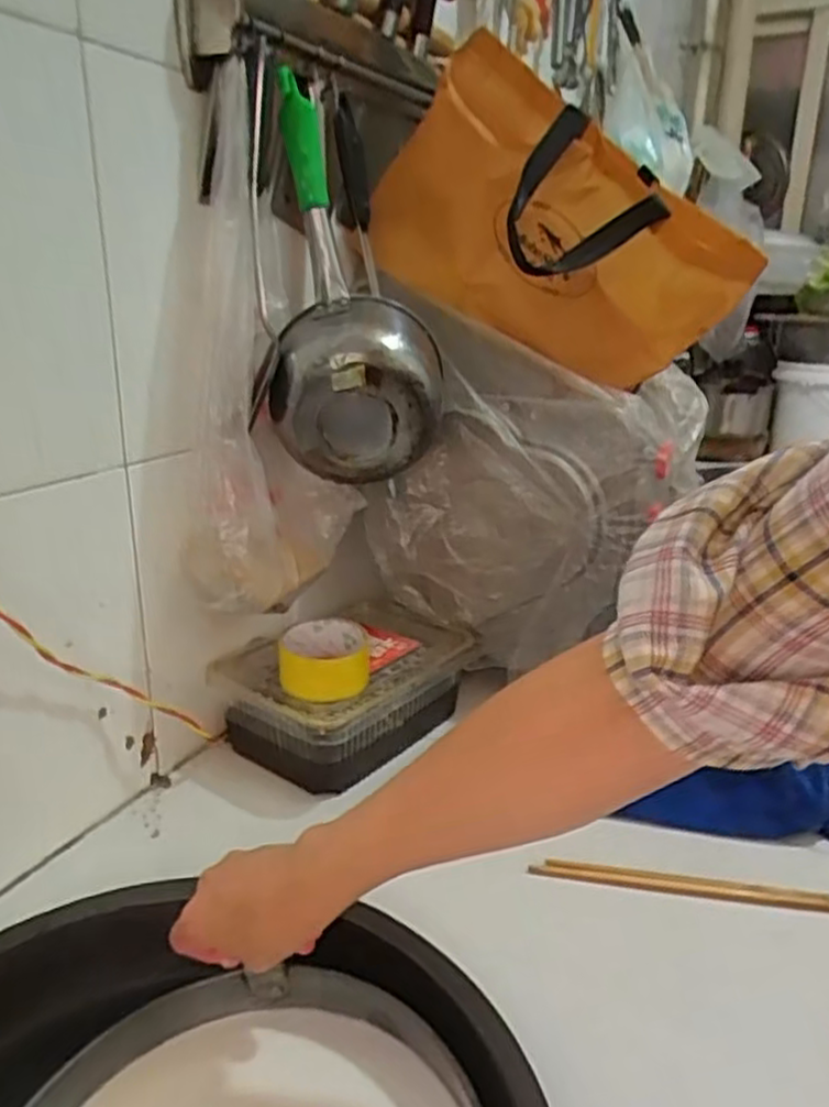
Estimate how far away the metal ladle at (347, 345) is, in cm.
69.7
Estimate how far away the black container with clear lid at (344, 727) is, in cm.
81.3
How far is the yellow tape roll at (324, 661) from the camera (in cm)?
74.8
